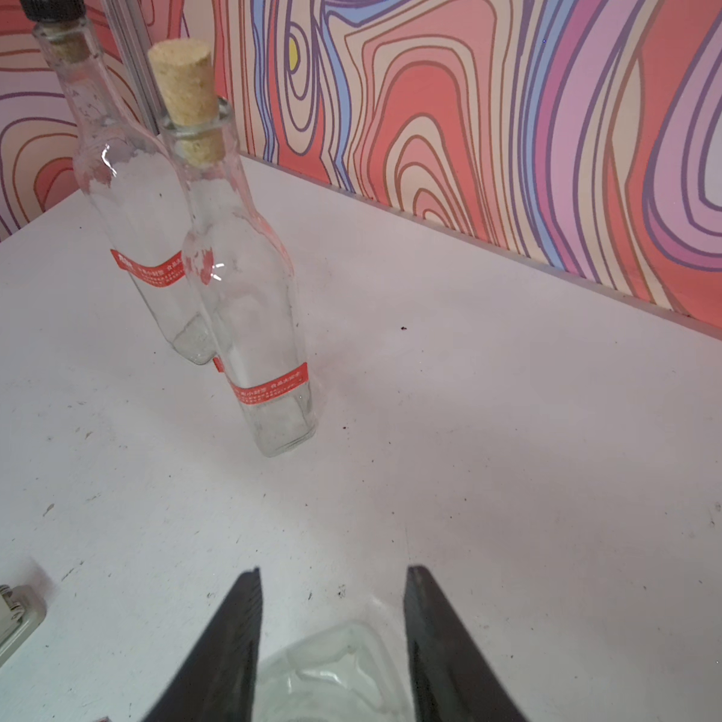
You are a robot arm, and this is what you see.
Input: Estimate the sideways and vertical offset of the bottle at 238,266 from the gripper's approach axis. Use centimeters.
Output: 5 centimeters left / 4 centimeters up
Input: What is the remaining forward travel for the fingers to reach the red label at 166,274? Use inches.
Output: 10 inches
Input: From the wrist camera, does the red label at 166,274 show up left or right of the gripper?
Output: left
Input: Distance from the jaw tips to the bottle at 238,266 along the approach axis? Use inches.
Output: 6 inches
